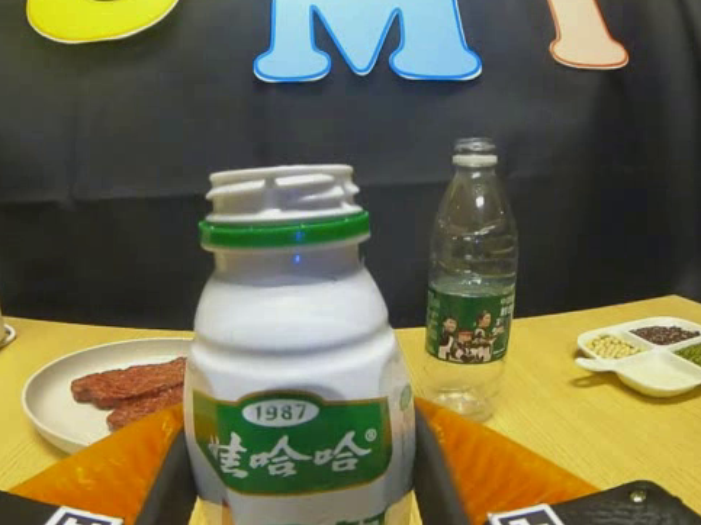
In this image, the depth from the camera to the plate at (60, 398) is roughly 26 cm.
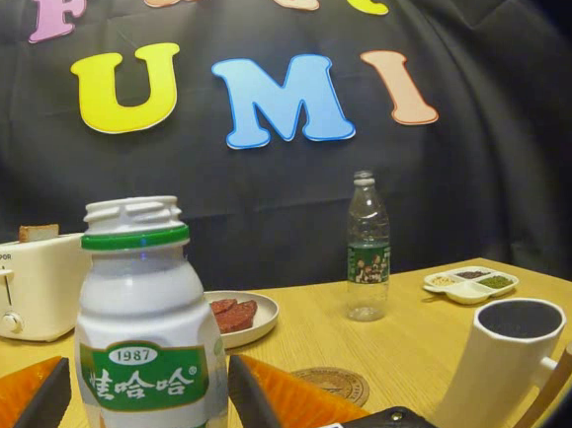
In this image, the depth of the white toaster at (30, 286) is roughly 28 cm.
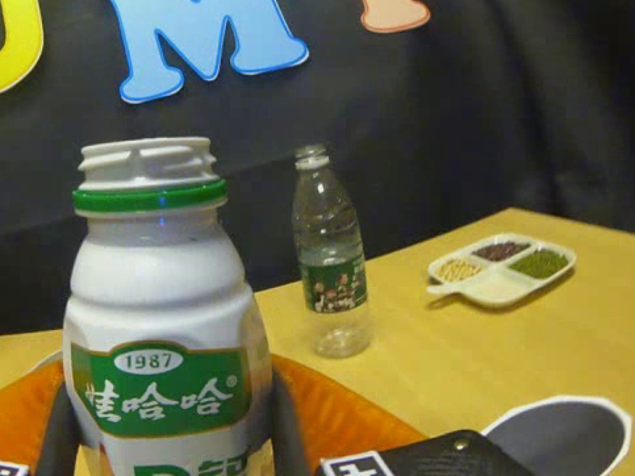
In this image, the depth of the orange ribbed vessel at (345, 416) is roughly 11 cm.
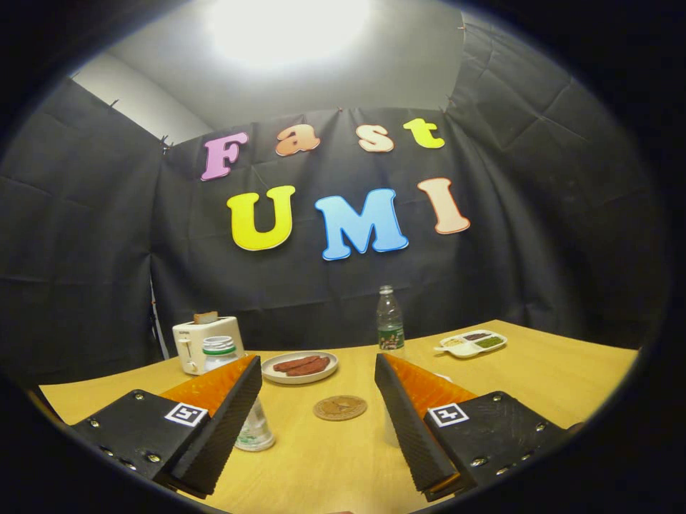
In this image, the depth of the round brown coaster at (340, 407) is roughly 28 cm.
